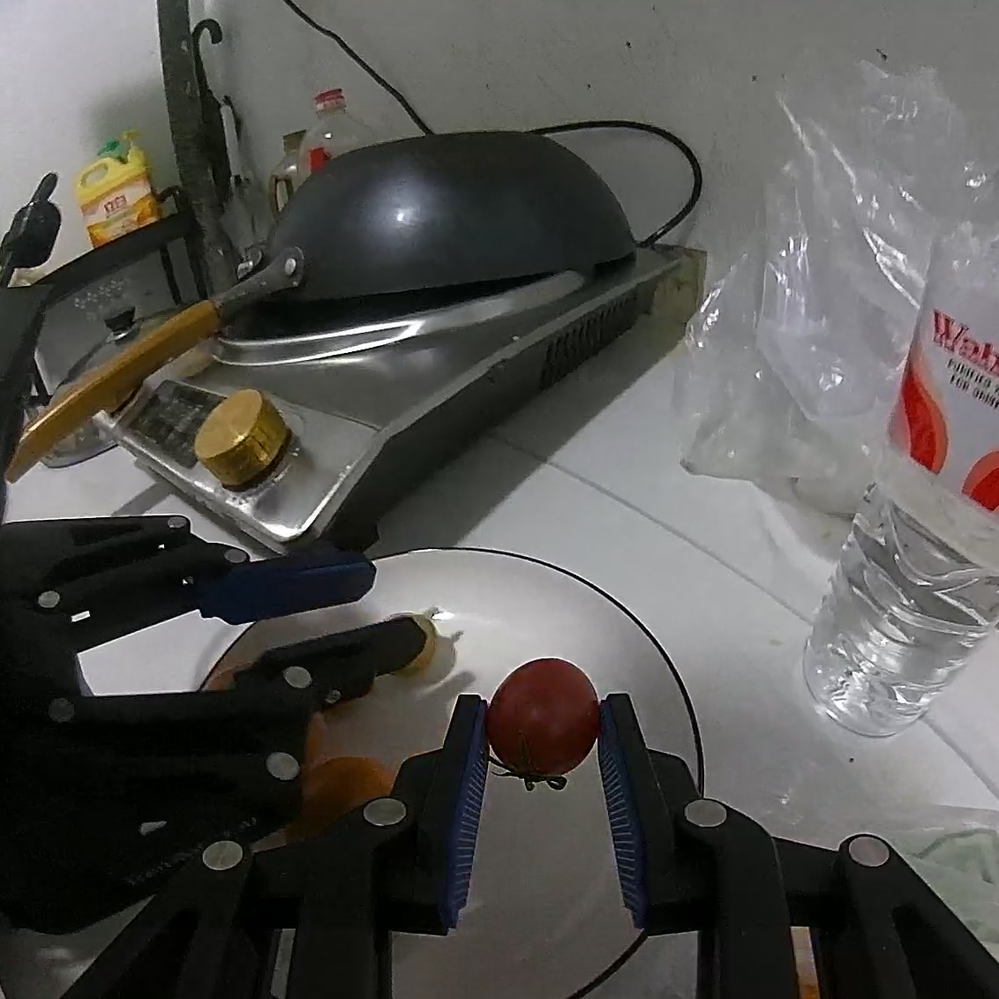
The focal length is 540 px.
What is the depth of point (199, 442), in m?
0.190
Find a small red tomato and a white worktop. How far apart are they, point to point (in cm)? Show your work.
Small red tomato: pixel (544, 714), depth: about 11.1 cm
White worktop: pixel (620, 511), depth: about 28.0 cm
Difference in the image plane: about 7.2 cm
Depth difference = 28.0 - 11.1 = 16.9 cm
Straight-line distance = sqrt(difference in the image plane^2 + depth difference^2) = sqrt(7.2^2 + 16.9^2) = 18.4 cm
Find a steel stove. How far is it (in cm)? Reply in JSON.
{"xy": [408, 378], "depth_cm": 23.3}
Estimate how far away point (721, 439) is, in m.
0.287
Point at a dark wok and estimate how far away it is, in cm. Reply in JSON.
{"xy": [453, 220], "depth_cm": 27.6}
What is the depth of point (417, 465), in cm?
26.3
